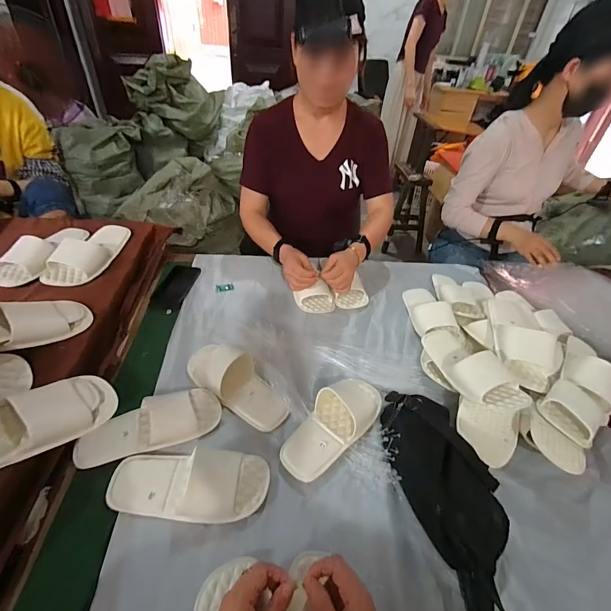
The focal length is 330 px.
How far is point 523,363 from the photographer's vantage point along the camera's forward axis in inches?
25.98

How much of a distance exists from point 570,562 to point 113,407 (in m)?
0.712

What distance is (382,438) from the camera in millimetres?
579

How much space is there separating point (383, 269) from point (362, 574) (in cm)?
77.4

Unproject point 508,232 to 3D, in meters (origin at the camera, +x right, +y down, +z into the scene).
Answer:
(0.653, -0.235, 1.068)

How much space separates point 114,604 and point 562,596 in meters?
0.574

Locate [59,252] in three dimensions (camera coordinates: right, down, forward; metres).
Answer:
(-0.524, -0.113, 0.705)

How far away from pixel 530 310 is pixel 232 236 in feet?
4.485

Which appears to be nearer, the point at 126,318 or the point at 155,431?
the point at 155,431

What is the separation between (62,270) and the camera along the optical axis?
2.280 feet

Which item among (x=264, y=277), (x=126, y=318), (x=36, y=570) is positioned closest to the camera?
(x=36, y=570)

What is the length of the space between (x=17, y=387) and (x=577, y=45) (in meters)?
1.502

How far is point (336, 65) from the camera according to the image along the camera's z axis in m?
0.768

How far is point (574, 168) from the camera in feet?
4.138

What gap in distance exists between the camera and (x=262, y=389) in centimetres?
64.0

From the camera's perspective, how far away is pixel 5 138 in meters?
0.984

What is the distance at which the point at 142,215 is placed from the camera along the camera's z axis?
1.539 m

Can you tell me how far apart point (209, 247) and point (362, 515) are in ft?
4.734

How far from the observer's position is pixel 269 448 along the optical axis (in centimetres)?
57.6

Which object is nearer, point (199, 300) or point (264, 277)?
point (199, 300)

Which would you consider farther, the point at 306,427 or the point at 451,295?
the point at 451,295

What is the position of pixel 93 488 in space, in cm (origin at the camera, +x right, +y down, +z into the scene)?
(-32.4, 27.9, 50.6)

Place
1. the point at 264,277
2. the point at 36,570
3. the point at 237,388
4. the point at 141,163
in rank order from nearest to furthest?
the point at 36,570
the point at 237,388
the point at 264,277
the point at 141,163
